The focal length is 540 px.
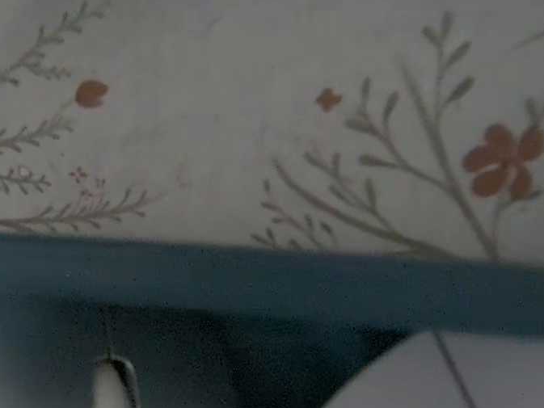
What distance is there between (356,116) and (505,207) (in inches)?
1.19

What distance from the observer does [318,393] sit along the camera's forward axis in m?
0.11

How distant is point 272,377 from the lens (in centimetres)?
11.1

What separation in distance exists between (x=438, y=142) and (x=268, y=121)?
0.100ft

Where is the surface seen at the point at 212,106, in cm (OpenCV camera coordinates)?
(-1.3, -1.8, 11.4)

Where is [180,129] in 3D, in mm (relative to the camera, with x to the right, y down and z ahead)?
(-19, -14, 114)

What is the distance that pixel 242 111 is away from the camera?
0.11 m

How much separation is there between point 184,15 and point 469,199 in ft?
0.20

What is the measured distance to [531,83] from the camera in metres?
0.12

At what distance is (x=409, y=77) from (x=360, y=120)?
10mm

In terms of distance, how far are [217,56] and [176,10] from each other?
12mm

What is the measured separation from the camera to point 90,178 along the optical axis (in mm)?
115

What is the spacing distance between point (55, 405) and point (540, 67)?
98mm

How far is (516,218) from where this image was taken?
11.5 centimetres

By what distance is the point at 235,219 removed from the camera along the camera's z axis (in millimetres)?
115

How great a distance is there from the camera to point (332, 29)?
0.11 meters

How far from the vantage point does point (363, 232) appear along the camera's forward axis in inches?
4.53

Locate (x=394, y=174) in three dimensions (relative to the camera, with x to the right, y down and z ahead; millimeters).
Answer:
(21, -4, 115)
